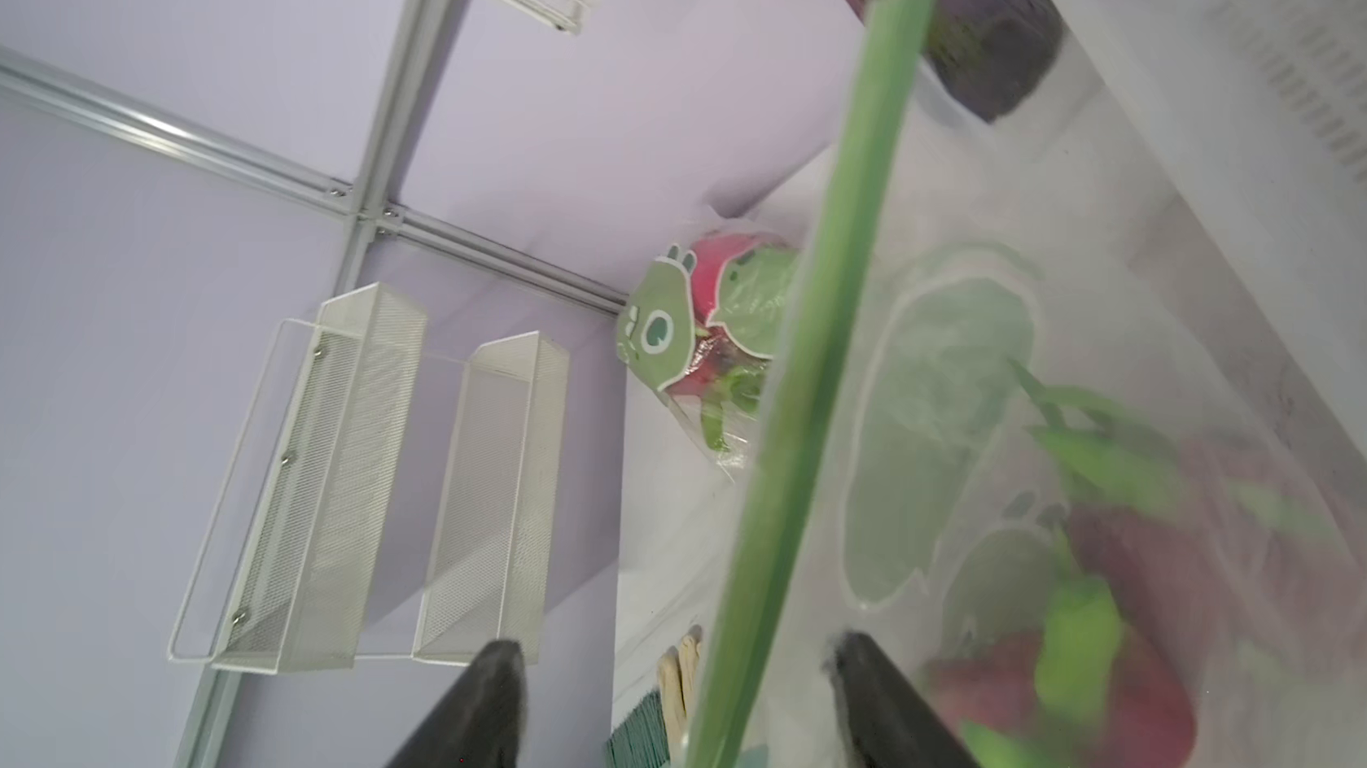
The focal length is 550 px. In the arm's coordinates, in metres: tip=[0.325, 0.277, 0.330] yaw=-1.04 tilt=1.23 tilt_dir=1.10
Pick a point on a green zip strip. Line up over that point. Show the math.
Green zip strip: at (813, 385)
Where the gripper would land: (708, 665)
Gap right in the picture ≈ 0.028 m
Gap up in the picture ≈ 0.043 m
Picture right, in the arm's axes = (cos(yaw), sin(yaw)) = (cos(-1.04), sin(-1.04)) = (0.506, -0.862)
Picture up, in the arm's axes = (-sin(yaw), cos(yaw)) = (0.862, 0.506)
Move = gap right * picture right + gap up * picture up = 0.028 * (0.506, -0.862) + 0.043 * (0.862, 0.506) = (0.051, -0.002) m
Target = tip + move = (0.325, 0.277) + (0.051, -0.002) = (0.376, 0.275) m
Length of the move = sqrt(0.051^2 + (-0.002)^2) = 0.051 m
Lined up before moving (within 0.02 m)? 0.051 >= 0.02, so no
